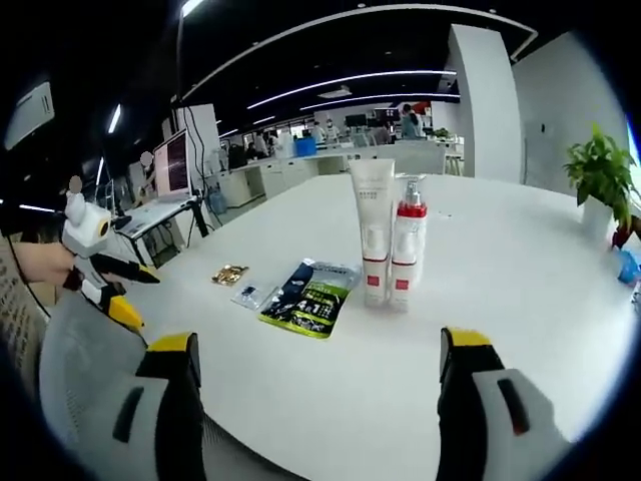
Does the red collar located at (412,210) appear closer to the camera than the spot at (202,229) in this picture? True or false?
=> True
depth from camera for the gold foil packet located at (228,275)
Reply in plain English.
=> Estimated at 0.410 m.
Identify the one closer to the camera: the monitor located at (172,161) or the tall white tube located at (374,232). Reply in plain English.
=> The tall white tube, I think.
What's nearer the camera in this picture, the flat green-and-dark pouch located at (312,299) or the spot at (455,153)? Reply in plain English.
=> Closer: the flat green-and-dark pouch located at (312,299)
